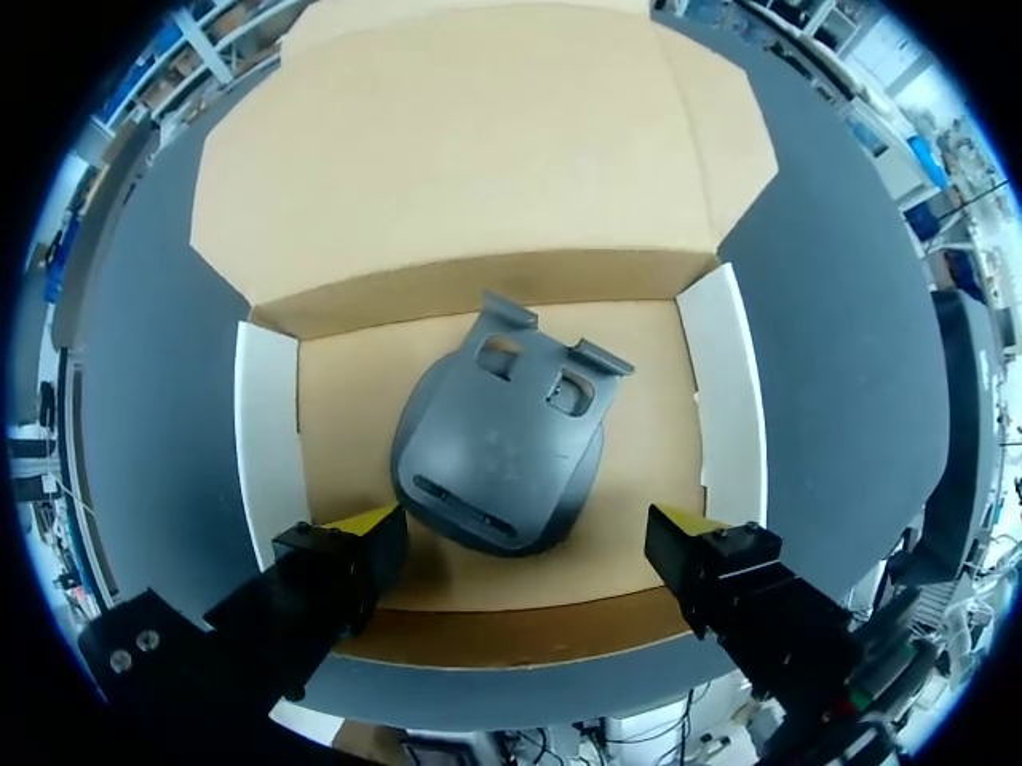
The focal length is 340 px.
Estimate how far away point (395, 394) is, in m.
0.142
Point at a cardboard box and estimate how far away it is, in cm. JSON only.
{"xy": [395, 195], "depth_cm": 9.8}
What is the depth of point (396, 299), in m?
0.126
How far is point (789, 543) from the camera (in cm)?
14.1
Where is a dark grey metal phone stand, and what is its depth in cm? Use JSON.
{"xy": [499, 439], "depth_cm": 12.8}
